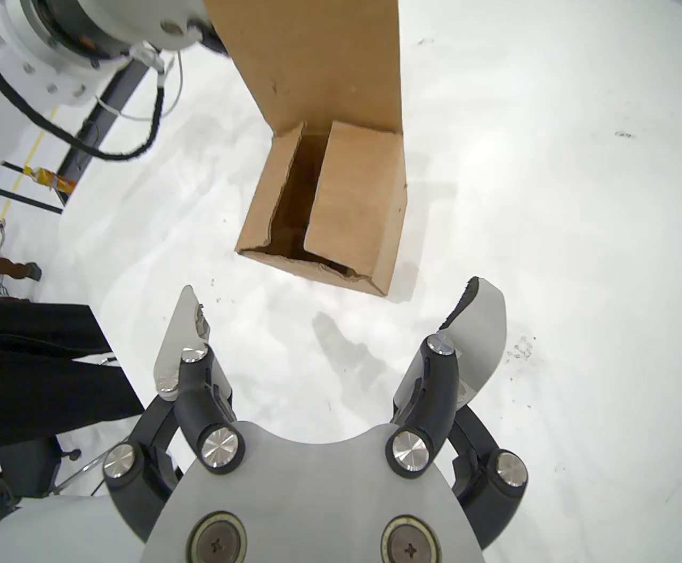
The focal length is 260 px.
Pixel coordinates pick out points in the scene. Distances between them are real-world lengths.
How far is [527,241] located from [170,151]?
39.6cm

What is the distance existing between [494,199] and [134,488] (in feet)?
0.765

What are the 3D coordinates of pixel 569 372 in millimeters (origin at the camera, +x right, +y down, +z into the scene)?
(154, 62, 146)

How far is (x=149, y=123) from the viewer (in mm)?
355

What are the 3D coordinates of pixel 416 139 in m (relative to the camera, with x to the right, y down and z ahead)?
(0.076, -0.111, 0.207)

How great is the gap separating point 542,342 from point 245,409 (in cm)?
23.5

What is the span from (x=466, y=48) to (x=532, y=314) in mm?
224

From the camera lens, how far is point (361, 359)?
0.642ft

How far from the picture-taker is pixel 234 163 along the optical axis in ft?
0.912

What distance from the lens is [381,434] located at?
0.060 meters

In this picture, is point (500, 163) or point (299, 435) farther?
point (299, 435)

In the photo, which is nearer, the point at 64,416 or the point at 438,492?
the point at 438,492

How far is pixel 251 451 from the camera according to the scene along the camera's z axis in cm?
5.8

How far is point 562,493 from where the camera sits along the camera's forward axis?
13.6 cm

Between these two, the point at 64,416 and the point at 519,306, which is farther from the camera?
the point at 64,416

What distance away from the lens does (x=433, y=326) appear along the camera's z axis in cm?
18.0

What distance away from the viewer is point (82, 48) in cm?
13.1
